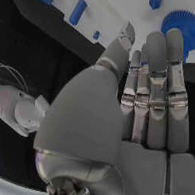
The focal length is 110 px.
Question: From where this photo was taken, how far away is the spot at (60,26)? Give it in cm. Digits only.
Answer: 37.7

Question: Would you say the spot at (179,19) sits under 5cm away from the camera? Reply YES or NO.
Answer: NO.

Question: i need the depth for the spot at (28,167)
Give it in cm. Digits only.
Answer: 123.0

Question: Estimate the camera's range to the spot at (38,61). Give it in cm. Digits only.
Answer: 96.0

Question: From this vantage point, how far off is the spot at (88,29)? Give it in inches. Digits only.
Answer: 9.3

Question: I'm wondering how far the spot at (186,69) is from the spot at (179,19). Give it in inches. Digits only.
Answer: 6.3

